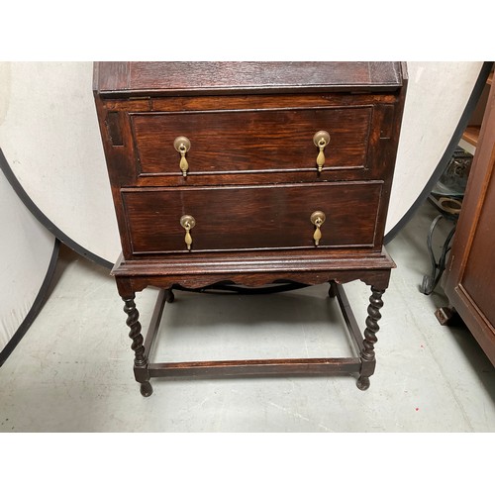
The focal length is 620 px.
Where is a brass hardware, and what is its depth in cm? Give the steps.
Location: (321, 146)
Endpoints: (320, 171), (322, 131)
Apparent size = sqrt((322 - 320)**2 + (171 - 131)**2) = 40 px
Physical size ~ 9.5 cm
Depth = focal length * physical size / apparent size = 620 * 9.5 / 40 = 147.2 cm
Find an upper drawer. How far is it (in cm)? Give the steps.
Location: (250, 142)
Endpoints: (134, 146), (369, 134)
Apparent size = sqrt((369 - 134)**2 + (146 - 134)**2) = 235 px
Physical size ~ 55.8 cm
Depth = focal length * physical size / apparent size = 620 * 55.8 / 235 = 147.2 cm
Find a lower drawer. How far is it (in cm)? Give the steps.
Location: (250, 217)
Endpoints: (128, 221), (377, 213)
Apparent size = sqrt((377 - 128)**2 + (221 - 213)**2) = 249 px
Physical size ~ 62.9 cm
Depth = focal length * physical size / apparent size = 620 * 62.9 / 249 = 156.6 cm
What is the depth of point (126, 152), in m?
1.47
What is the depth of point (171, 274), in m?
1.63
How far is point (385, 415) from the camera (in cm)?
181.7
